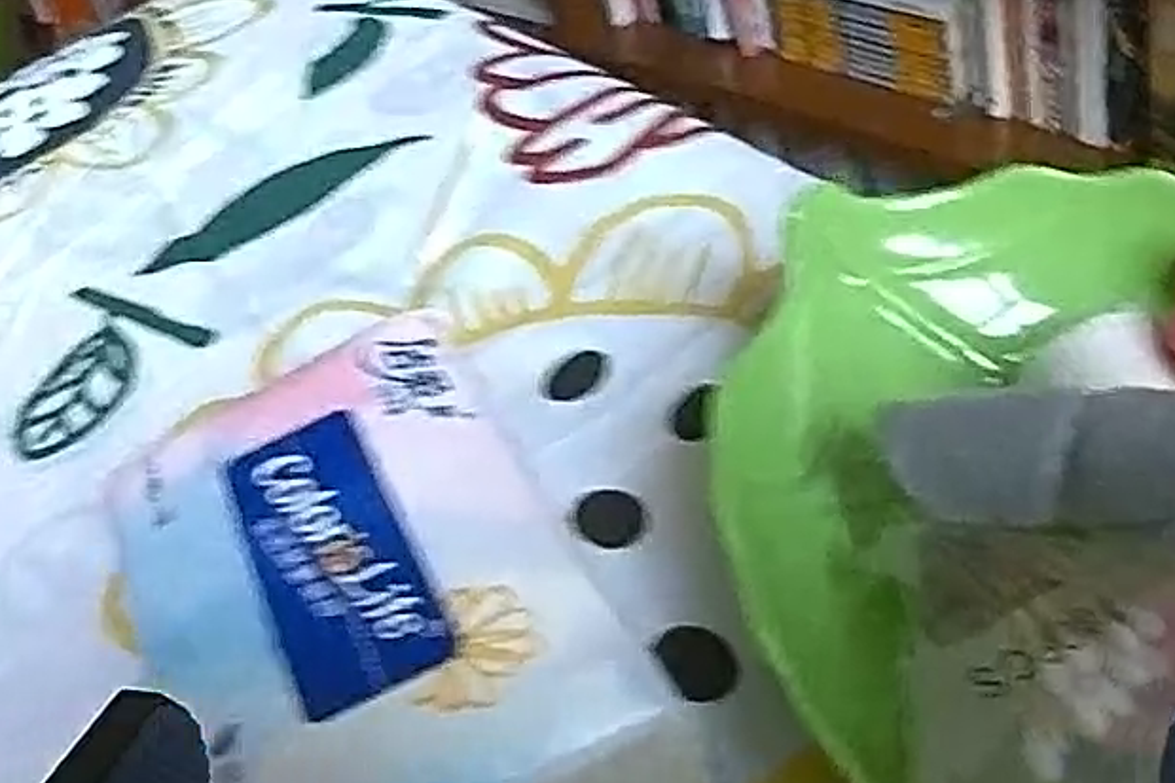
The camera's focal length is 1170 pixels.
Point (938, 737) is 4.9 centimetres above the table.
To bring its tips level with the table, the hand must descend 9.8 centimetres.
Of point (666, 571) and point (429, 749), point (666, 571) is lower.
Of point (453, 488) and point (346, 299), point (453, 488) is higher.
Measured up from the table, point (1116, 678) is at 4.6 centimetres.
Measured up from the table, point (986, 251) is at 3.5 centimetres.
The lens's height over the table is 21.3 centimetres.
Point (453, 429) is 4.8 centimetres above the table.
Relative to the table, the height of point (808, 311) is 3.9 centimetres.
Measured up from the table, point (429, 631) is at 5.1 centimetres.
